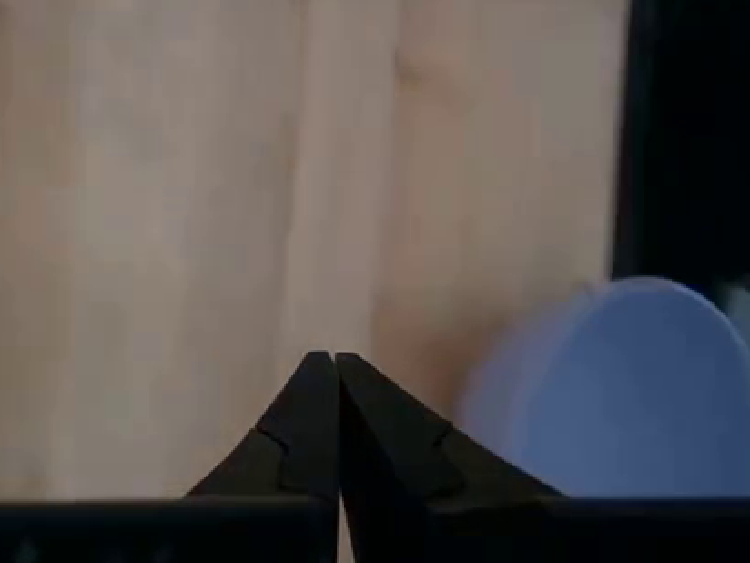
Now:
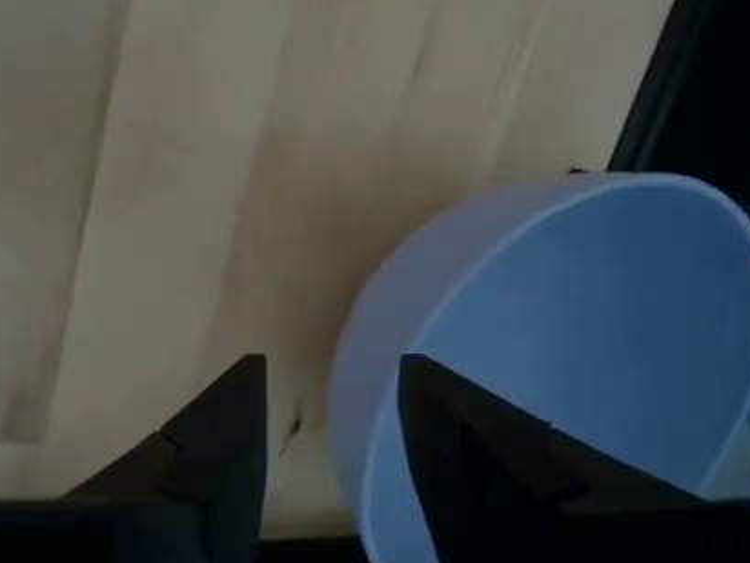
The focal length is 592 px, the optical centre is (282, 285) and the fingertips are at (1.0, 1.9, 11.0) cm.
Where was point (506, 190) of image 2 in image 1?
[540, 308]
